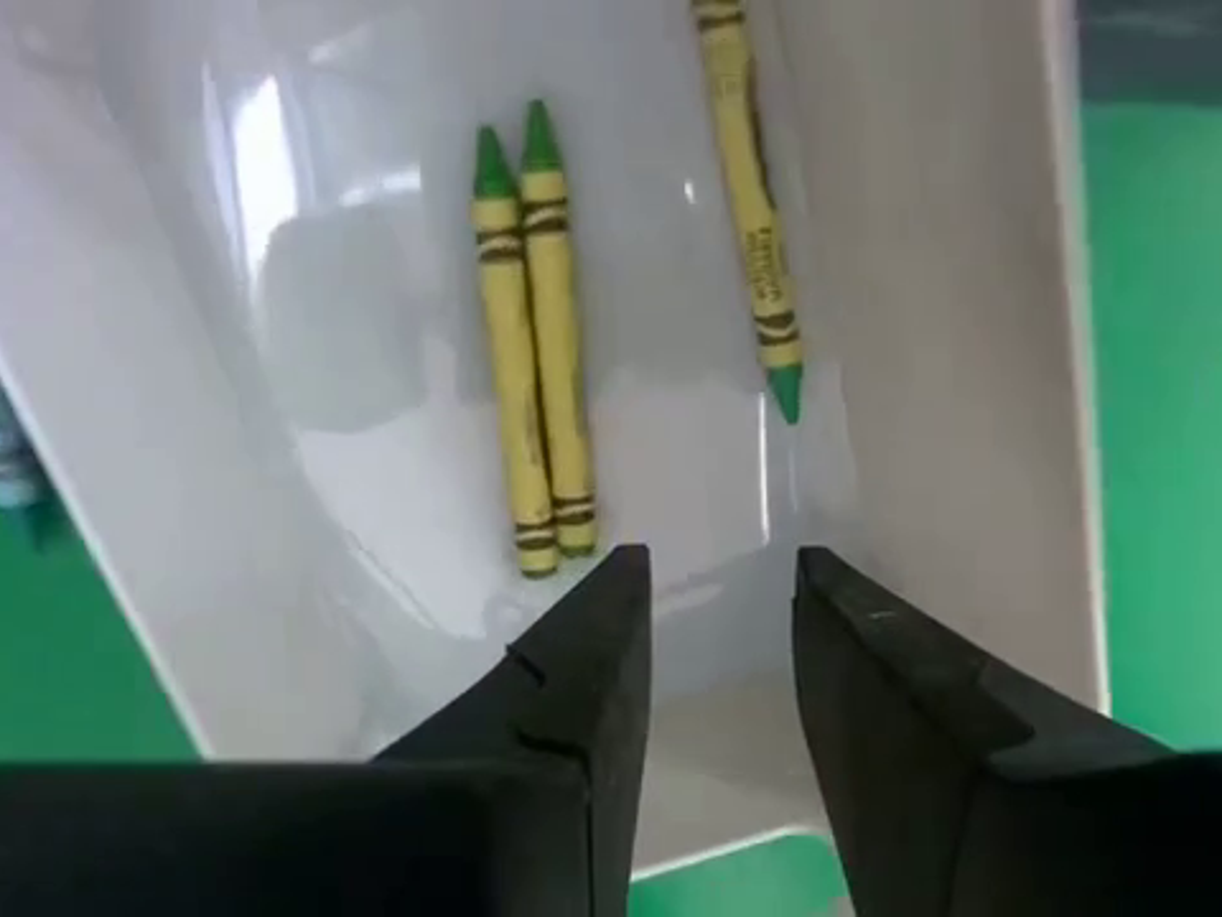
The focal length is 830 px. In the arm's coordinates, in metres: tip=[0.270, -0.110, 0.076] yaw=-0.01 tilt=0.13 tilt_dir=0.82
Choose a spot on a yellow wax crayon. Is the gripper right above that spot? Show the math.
Yellow wax crayon: pixel (724, 47)
Going straight down, the gripper lands at: (678, 446)
Offset right in the image ≈ 0.007 m
Offset up in the image ≈ 0.079 m
Image right, in the arm's axes = (cos(yaw), sin(yaw)) = (cos(-0.01), sin(-0.01)) = (1.000, -0.010)
Image up, in the arm's axes = (-sin(yaw), cos(yaw)) = (0.010, 1.000)
Move = offset right * image right + offset up * image up = 0.007 * (1.000, -0.010) + 0.079 * (0.010, 1.000) = (0.008, 0.079) m
Target = tip + move = (0.270, -0.110) + (0.008, 0.079) = (0.278, -0.031) m
Length of the move = sqrt(0.008^2 + 0.079^2) = 0.079 m
Lined up (within 0.02 m)? 0.079 >= 0.02, so no
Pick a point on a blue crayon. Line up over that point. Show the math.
Blue crayon: pixel (6, 459)
Going straight down, the gripper lands at: (678, 446)
Offset right in the image ≈ -0.134 m
Offset up in the image ≈ 0.002 m
Image right, in the arm's axes = (cos(yaw), sin(yaw)) = (cos(-0.01), sin(-0.01)) = (1.000, -0.010)
Image up, in the arm's axes = (-sin(yaw), cos(yaw)) = (0.010, 1.000)
Move = offset right * image right + offset up * image up = -0.134 * (1.000, -0.010) + 0.002 * (0.010, 1.000) = (-0.134, 0.003) m
Target = tip + move = (0.270, -0.110) + (-0.134, 0.003) = (0.136, -0.107) m
Length of the move = sqrt((-0.134)^2 + 0.003^2) = 0.134 m
Lined up before moving (within 0.02 m)? 0.134 >= 0.02, so no
